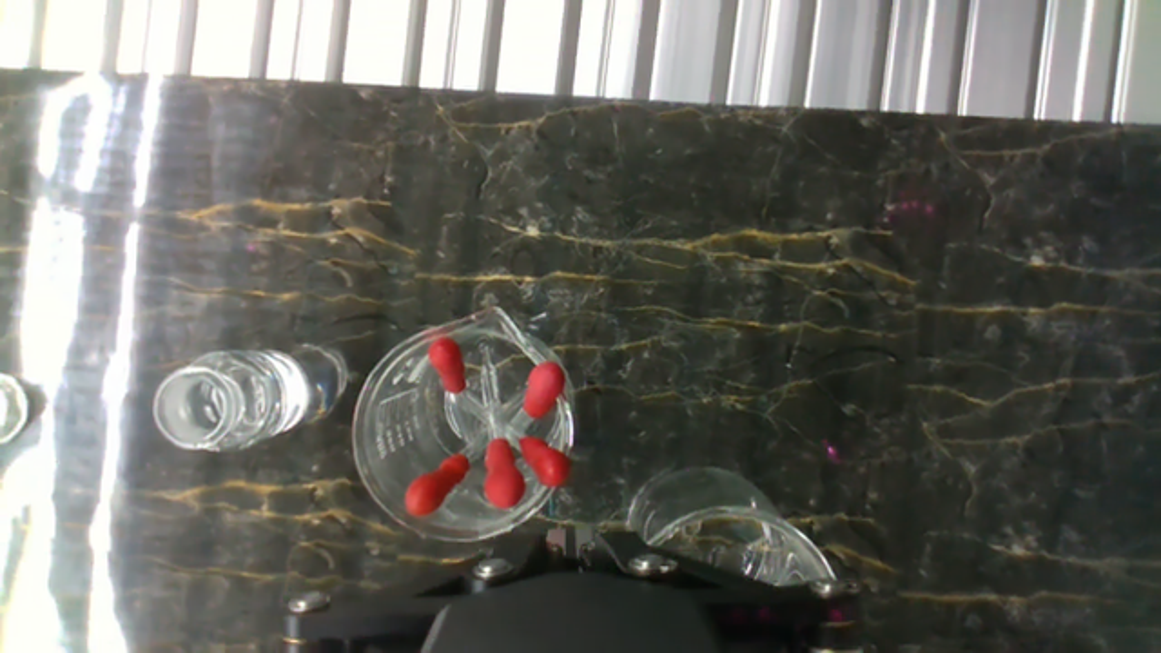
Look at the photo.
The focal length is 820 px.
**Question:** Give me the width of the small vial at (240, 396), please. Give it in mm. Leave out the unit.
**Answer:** 44

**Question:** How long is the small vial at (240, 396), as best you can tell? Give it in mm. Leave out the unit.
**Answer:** 93

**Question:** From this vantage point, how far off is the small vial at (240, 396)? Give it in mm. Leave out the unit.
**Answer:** 362

